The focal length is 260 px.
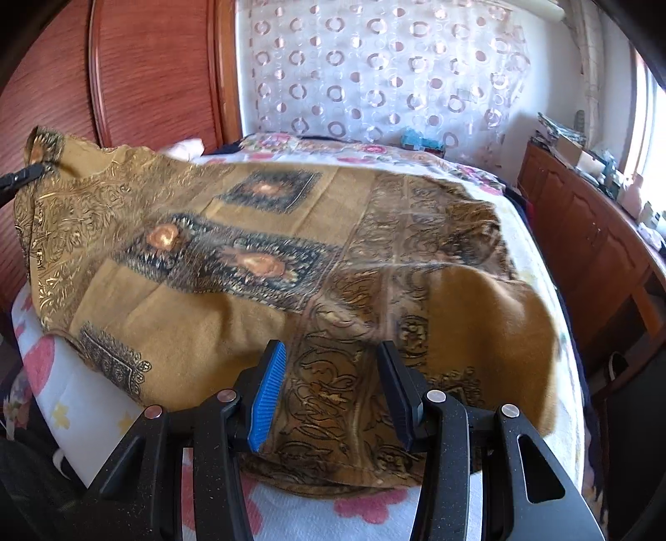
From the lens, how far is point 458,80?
1261mm

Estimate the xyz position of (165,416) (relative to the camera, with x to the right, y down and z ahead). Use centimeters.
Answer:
(-5.4, 4.3, 6.4)

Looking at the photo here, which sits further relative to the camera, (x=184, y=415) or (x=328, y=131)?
(x=328, y=131)

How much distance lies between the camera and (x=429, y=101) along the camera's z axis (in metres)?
1.478

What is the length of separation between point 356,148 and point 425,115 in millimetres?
847

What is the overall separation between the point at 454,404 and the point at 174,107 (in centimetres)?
132.7

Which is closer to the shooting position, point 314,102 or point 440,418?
point 440,418

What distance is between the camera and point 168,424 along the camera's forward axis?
63 mm

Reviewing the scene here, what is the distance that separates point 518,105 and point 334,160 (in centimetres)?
158.0

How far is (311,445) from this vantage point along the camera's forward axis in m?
0.109

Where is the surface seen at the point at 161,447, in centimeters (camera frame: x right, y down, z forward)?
(-4.8, 4.6, 5.1)

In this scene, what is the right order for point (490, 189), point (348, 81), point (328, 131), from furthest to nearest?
point (328, 131), point (348, 81), point (490, 189)

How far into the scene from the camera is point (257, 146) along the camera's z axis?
1.221m

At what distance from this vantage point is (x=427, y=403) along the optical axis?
7.4cm

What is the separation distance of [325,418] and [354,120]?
2.141m

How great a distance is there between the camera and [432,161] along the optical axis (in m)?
1.181

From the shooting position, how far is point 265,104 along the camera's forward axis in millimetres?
1804
